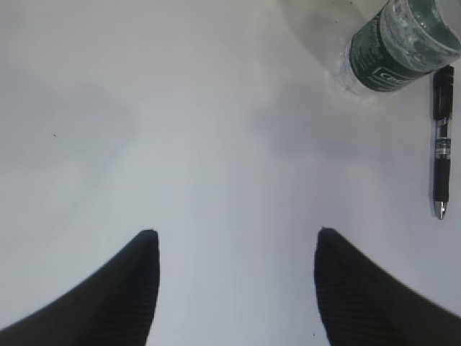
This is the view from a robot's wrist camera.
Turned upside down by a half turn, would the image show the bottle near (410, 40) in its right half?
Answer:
no
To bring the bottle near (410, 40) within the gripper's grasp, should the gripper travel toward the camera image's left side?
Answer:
no
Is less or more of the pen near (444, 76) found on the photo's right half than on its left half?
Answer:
more
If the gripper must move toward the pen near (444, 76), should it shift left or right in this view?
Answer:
right
